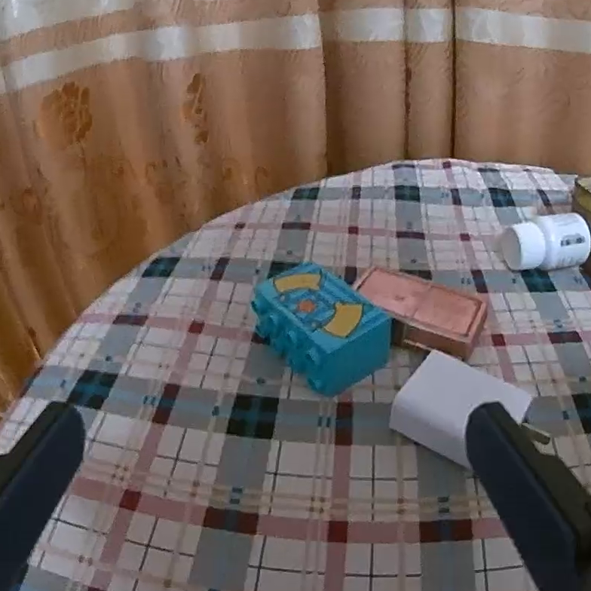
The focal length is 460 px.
What would you say the width of the teal box @ (x=313, y=319) is?
1) 8 centimeters 2) 5 centimeters
2
How long does the teal box @ (x=313, y=319) measure from end to end?
1) 7 centimeters 2) 11 centimeters
1
Please estimate how far the teal box @ (x=313, y=319) lies from the plaid cloth @ (x=250, y=561).
1) 21 centimeters 2) 11 centimeters
2
